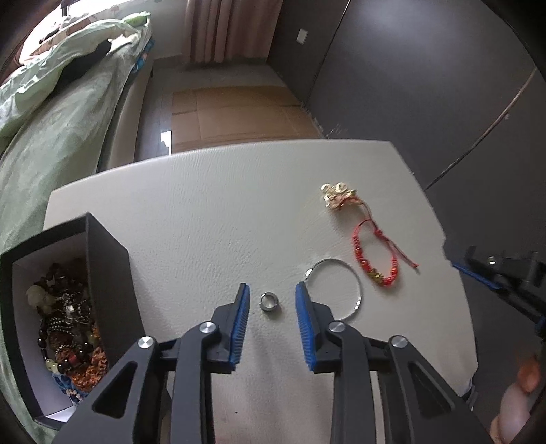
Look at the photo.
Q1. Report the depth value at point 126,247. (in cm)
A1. 12.9

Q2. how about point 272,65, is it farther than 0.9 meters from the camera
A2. yes

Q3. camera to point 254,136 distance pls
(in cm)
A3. 82.0

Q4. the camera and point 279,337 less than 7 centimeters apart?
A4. no

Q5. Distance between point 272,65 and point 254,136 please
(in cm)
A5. 84.1

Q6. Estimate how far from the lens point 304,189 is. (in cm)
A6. 18.4

